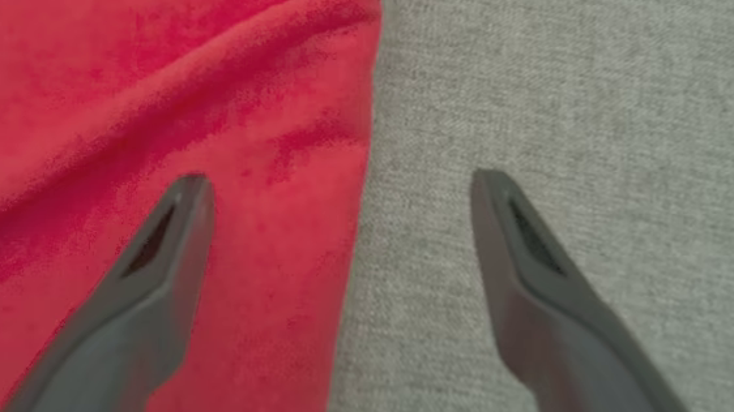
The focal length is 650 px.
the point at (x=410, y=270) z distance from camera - 13 centimeters
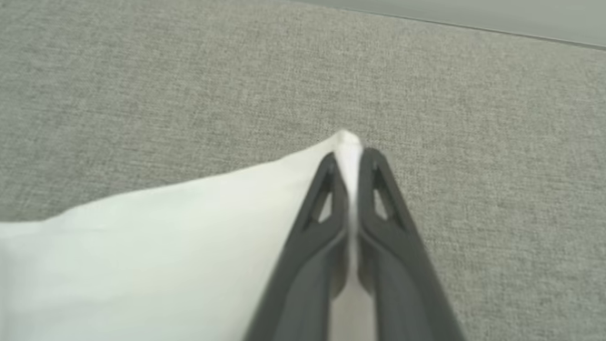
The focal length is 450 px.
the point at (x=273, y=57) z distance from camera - 19 centimeters
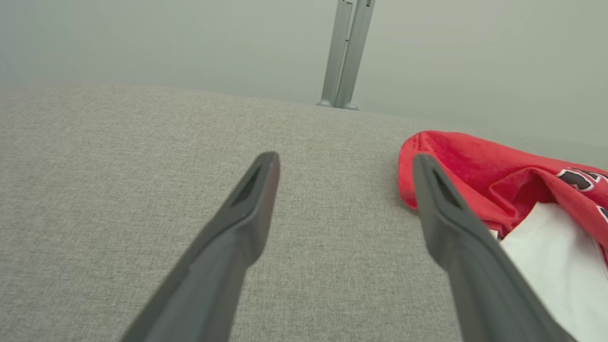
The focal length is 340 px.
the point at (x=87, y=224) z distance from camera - 24 centimeters
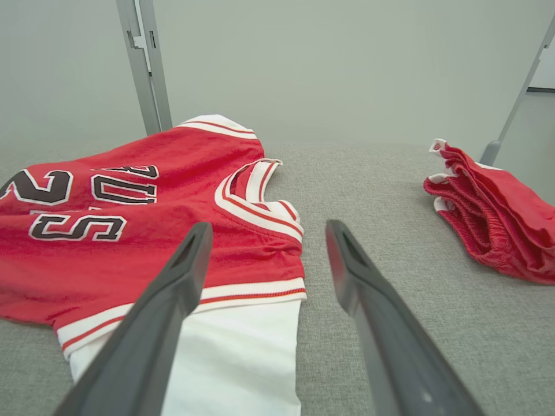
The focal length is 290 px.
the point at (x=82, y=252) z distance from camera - 21 centimeters
